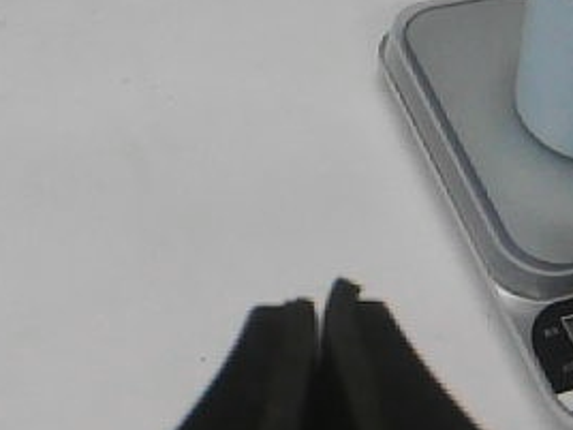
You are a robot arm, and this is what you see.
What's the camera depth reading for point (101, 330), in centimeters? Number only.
39.3

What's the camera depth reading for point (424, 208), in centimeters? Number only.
43.5

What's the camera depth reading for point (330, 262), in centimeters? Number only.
41.6

